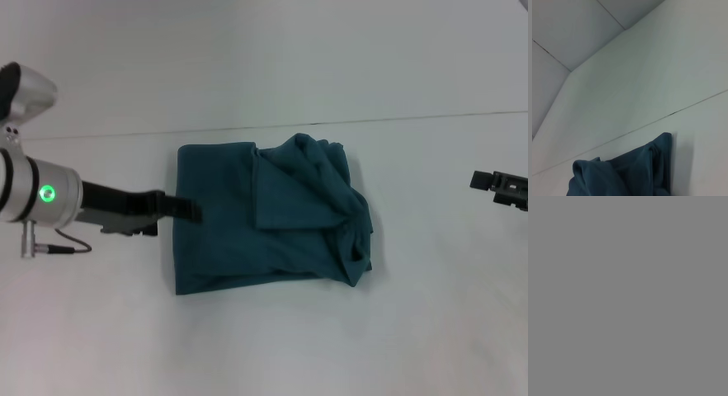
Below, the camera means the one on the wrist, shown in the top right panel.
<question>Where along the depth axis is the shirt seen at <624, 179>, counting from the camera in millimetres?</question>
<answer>426 mm</answer>
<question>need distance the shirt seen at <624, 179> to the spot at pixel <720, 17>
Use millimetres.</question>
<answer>393 mm</answer>
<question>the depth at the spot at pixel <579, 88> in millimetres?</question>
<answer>992 mm</answer>
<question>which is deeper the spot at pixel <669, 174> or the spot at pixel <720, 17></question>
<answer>the spot at pixel <720, 17></answer>
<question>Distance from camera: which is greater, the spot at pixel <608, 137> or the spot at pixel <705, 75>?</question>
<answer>the spot at pixel <608, 137></answer>
